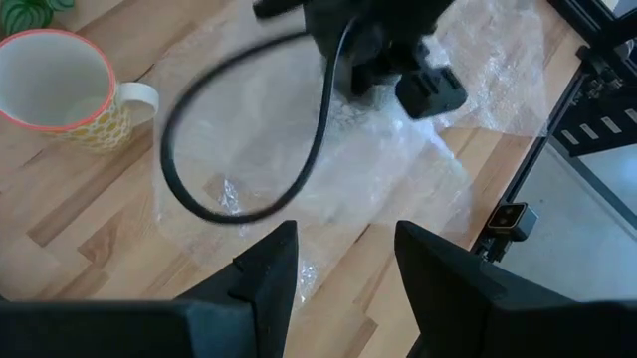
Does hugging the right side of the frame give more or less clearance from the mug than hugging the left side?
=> More
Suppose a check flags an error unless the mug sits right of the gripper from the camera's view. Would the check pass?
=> No
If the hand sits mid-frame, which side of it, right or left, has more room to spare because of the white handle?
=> Right
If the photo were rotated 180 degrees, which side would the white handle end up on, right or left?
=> Right
